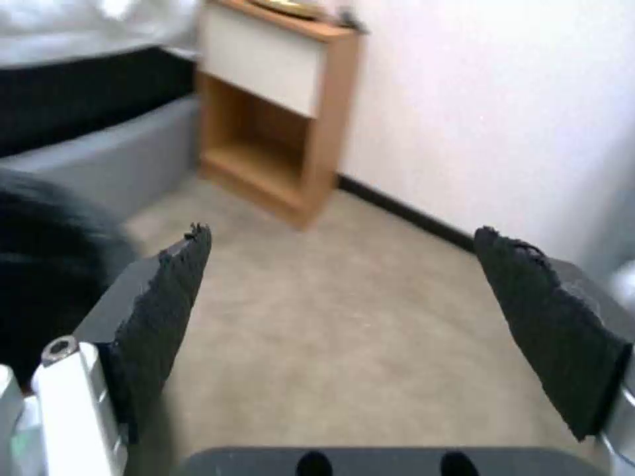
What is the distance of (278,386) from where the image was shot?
25.39 inches

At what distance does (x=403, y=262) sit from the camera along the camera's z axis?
3.376ft

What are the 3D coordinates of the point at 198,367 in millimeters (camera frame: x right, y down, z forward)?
(-238, 191, 633)

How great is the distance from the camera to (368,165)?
1.209 metres

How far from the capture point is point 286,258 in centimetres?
91.8

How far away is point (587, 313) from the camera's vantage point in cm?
7.7

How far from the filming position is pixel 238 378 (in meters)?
0.637

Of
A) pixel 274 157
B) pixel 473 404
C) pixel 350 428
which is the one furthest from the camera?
pixel 274 157

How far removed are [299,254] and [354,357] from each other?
301 mm

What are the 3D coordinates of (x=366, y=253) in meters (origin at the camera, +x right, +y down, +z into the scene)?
(0.150, 0.035, 1.017)

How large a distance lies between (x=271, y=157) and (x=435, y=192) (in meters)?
0.596

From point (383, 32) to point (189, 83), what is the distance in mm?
638

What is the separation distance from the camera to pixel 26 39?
589mm

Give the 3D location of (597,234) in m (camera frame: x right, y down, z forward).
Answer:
(0.863, -0.011, 0.990)

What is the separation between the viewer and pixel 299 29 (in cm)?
80.5

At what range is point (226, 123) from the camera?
1.138 meters

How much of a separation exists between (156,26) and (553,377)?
0.909 metres

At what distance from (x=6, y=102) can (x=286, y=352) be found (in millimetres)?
644

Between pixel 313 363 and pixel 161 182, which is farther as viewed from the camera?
pixel 161 182

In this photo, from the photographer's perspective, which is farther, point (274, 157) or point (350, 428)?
point (274, 157)

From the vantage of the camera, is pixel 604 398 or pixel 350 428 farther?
pixel 350 428

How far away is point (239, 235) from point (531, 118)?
35.99 inches

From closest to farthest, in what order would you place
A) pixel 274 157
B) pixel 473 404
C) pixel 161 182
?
1. pixel 473 404
2. pixel 161 182
3. pixel 274 157
